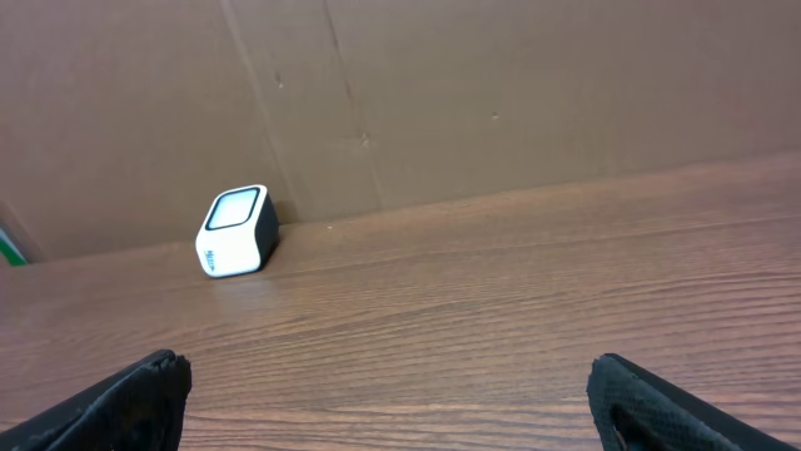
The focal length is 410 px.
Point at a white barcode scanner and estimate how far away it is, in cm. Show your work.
Location: (238, 236)
Edge pixels: (197, 239), (278, 223)
Span in pixels = √((278 - 197)² + (239 - 223)²) = 83 px
Physical span ≈ 11.6 cm
Depth = focal length · physical span / span in pixels = 410 · 11.6 / 83 = 57.3 cm
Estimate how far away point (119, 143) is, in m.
0.693
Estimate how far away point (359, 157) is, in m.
0.628
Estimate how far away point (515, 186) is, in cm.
60.8
